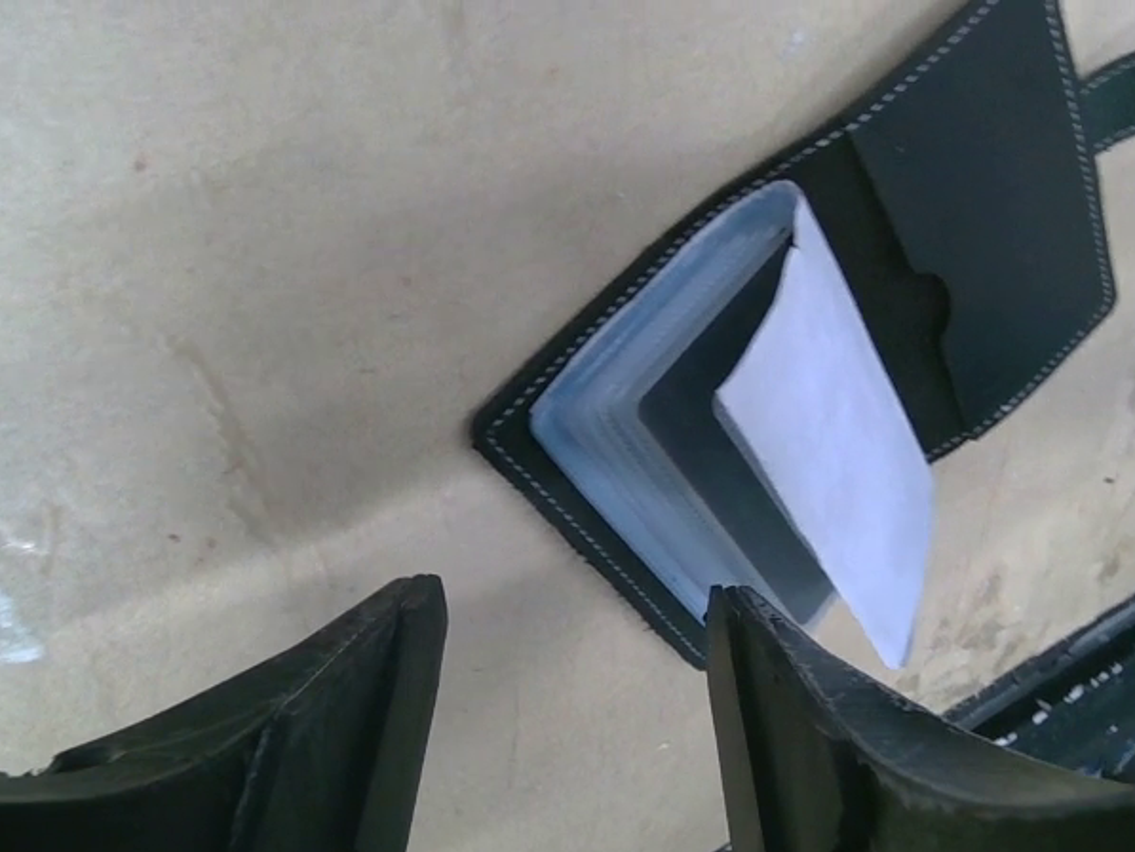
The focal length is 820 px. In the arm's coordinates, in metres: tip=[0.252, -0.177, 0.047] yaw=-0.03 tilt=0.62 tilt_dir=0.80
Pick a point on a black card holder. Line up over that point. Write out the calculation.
Black card holder: pixel (943, 175)
Where the gripper would land: (502, 506)
Offset right in the picture ≈ 0.098 m
Offset up in the picture ≈ 0.069 m
Picture right, in the arm's axes = (cos(yaw), sin(yaw)) = (cos(-0.03), sin(-0.03)) = (1.000, -0.030)
Picture up, in the arm's axes = (-sin(yaw), cos(yaw)) = (0.030, 1.000)
Move = offset right × picture right + offset up × picture up = 0.098 × (1.000, -0.030) + 0.069 × (0.030, 1.000) = (0.100, 0.066) m
Target = tip + move = (0.252, -0.177) + (0.100, 0.066) = (0.352, -0.111) m
Length of the move = √(0.100² + 0.066²) = 0.120 m
Lined up before the move (within 0.02 m)? 0.120 ≥ 0.02, so no
